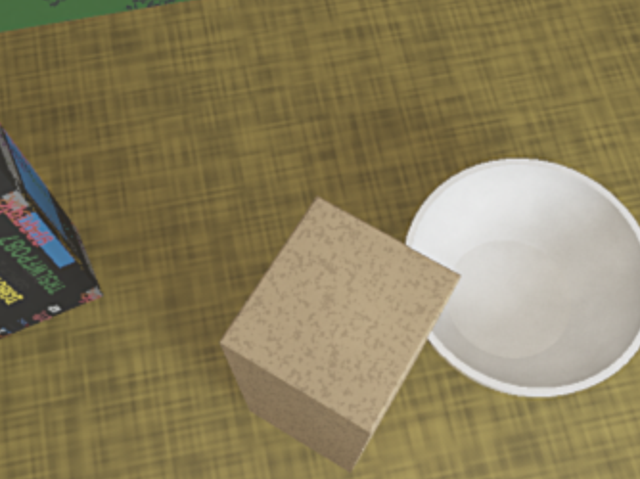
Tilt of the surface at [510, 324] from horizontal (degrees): 0
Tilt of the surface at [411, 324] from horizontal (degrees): 0
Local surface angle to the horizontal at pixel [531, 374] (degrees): 51
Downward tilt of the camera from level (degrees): 67
